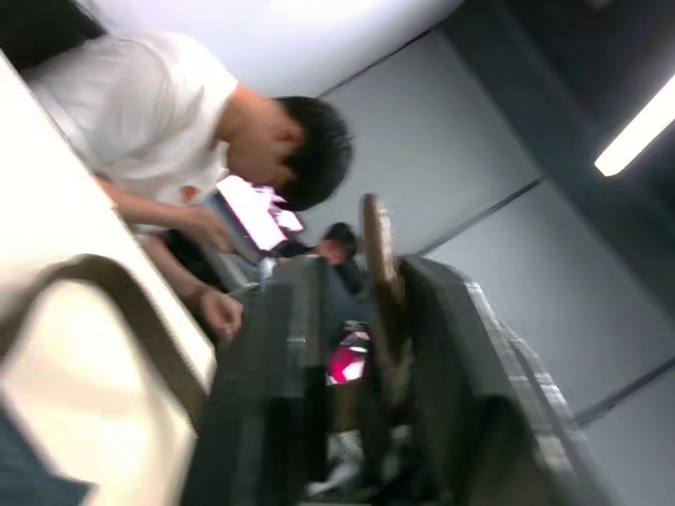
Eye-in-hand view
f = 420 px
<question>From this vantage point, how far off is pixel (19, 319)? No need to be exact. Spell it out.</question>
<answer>ten inches</answer>
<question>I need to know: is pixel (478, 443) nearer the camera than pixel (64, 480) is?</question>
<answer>yes</answer>
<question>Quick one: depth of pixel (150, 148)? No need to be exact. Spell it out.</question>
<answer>twenty-nine inches</answer>
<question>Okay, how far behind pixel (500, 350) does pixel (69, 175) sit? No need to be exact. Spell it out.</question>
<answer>fourteen inches</answer>
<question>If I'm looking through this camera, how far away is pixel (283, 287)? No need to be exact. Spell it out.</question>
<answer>three inches</answer>
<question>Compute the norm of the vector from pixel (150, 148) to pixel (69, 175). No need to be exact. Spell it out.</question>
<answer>thirteen inches</answer>
